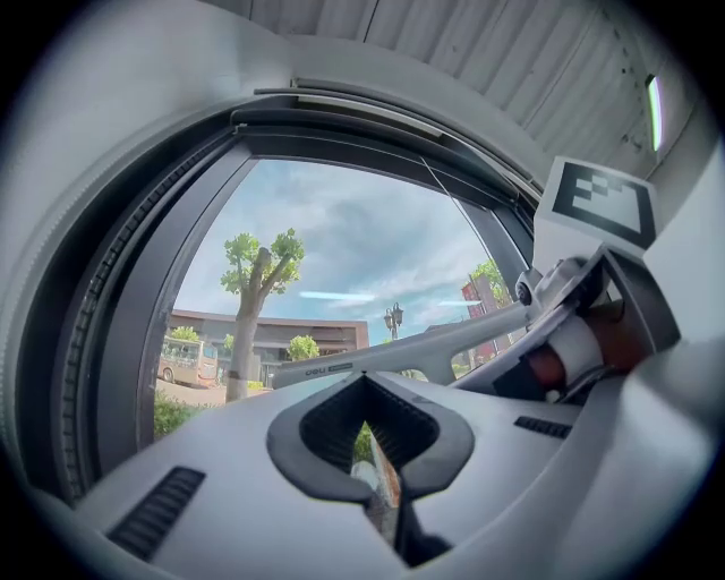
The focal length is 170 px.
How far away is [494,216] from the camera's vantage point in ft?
1.598

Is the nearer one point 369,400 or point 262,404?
point 262,404

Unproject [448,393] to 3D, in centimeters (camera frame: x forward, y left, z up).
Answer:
(6.9, -4.1, -4.9)

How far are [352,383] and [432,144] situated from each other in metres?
0.490

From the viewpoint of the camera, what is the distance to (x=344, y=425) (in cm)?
7.9

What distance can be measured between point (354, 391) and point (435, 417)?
0.047 meters

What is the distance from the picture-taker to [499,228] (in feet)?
1.547

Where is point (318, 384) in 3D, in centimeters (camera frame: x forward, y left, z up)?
(8.3, 2.3, -5.1)

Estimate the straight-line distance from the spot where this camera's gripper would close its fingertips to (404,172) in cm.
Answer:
45.6

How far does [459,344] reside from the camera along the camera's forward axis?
0.371 ft

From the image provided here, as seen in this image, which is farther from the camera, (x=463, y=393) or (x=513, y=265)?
(x=513, y=265)

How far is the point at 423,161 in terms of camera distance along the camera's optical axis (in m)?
0.318

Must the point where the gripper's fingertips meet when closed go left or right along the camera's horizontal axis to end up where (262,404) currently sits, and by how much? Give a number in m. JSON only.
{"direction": "left", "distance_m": 0.053}

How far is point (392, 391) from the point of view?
77 mm

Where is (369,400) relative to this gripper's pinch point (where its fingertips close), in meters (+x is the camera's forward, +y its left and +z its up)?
(-0.016, 0.003, -0.014)

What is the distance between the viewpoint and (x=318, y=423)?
0.062 meters

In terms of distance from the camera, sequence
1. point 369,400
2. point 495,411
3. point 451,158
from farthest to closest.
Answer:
point 451,158 > point 369,400 > point 495,411

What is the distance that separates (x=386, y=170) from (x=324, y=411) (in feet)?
1.587

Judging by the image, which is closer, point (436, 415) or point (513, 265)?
point (436, 415)

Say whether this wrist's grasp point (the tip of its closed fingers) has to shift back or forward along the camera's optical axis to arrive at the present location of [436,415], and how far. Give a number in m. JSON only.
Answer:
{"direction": "back", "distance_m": 0.055}

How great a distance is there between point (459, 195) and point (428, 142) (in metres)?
0.194

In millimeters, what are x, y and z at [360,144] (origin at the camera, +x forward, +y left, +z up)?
(282, 2, 290)

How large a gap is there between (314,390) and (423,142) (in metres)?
0.486

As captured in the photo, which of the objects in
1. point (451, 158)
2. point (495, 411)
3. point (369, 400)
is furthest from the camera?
point (451, 158)

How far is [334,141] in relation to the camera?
0.271m

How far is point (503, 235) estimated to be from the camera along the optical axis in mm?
459

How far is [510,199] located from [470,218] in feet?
0.499
